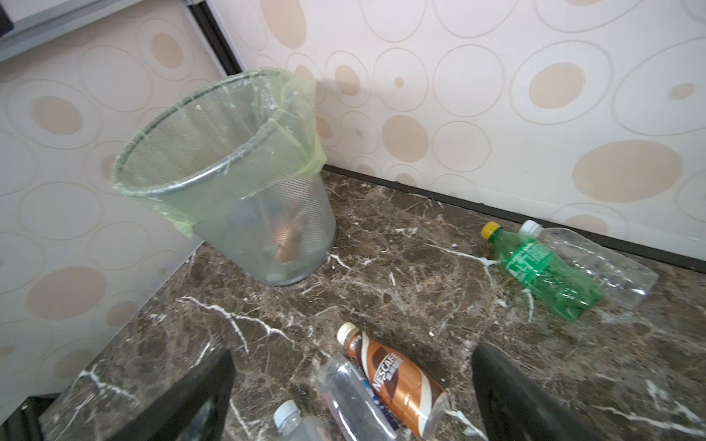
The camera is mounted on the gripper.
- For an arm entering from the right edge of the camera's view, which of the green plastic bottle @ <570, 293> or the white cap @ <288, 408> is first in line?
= the green plastic bottle
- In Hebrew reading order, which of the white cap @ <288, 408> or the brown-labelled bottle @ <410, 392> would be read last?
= the white cap
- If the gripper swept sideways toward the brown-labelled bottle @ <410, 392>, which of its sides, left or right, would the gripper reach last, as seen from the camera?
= right
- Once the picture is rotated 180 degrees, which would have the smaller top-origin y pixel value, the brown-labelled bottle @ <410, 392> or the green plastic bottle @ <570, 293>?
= the brown-labelled bottle
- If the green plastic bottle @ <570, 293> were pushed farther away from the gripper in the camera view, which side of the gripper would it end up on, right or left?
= right
